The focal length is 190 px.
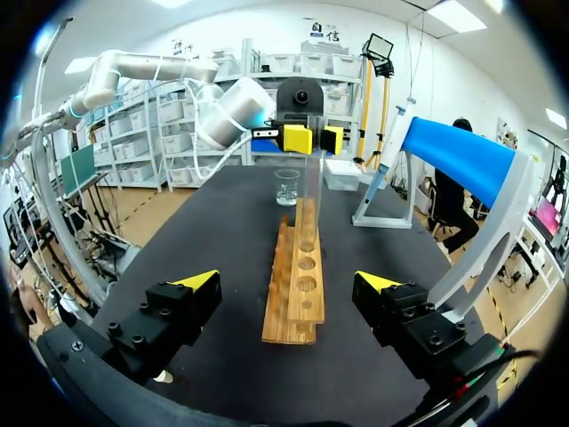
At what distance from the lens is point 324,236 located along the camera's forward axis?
39.3 centimetres

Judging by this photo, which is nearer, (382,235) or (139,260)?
(139,260)

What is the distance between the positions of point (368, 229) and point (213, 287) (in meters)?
0.39

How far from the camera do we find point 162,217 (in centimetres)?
173.6

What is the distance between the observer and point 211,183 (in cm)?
62.3

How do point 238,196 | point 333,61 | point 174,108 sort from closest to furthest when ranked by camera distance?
point 238,196 → point 333,61 → point 174,108

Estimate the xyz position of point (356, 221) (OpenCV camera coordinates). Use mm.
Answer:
(160, 32, 422)

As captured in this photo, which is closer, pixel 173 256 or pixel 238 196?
pixel 173 256

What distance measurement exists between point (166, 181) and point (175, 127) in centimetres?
83.9

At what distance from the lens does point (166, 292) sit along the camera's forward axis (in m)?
0.06

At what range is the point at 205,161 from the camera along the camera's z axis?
2.19m

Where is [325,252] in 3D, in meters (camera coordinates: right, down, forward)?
(0.073, 0.085, 0.351)

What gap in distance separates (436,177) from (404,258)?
1.36m

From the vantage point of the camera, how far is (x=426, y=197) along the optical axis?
5.944ft

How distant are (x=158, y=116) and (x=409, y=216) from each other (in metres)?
2.55

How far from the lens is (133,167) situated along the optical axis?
2.21 meters

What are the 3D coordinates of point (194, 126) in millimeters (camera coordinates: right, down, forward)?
(-1335, -1159, 2252)

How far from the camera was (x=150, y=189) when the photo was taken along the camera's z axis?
2.31 metres

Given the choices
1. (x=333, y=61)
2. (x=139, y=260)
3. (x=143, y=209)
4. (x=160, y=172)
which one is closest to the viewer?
(x=139, y=260)

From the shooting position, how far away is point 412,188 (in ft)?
1.18

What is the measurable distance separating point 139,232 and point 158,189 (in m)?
0.96

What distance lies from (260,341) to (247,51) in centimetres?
212.0

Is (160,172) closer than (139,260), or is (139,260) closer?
(139,260)
